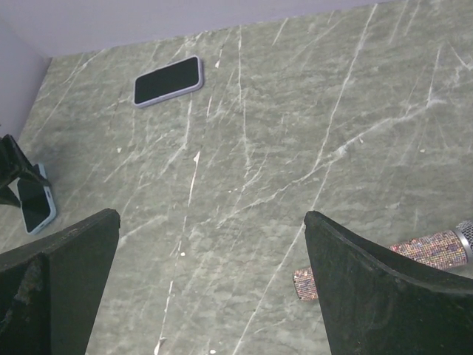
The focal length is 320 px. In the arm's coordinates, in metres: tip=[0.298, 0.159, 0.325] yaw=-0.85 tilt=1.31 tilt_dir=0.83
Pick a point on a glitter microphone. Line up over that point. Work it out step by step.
Glitter microphone: pixel (450, 248)
Spot straight below the gripper: (314, 281)
Offset right in the image ≈ 0.152 m
Offset up in the image ≈ 0.024 m
Image right, in the arm's axes = (cos(yaw), sin(yaw)) = (cos(-0.85), sin(-0.85)) = (0.660, -0.751)
Image up, in the arm's axes = (-sin(yaw), cos(yaw)) = (0.751, 0.660)
Move = offset right × image right + offset up × image up = 0.152 × (0.660, -0.751) + 0.024 × (0.751, 0.660) = (0.118, -0.098) m
New position = tip + move = (0.298, 0.159) + (0.118, -0.098) = (0.416, 0.061) m
Distance to move = √(0.118² + (-0.098)²) = 0.153 m
Already lined up (within 0.02 m)? 0.153 ≥ 0.02, so no
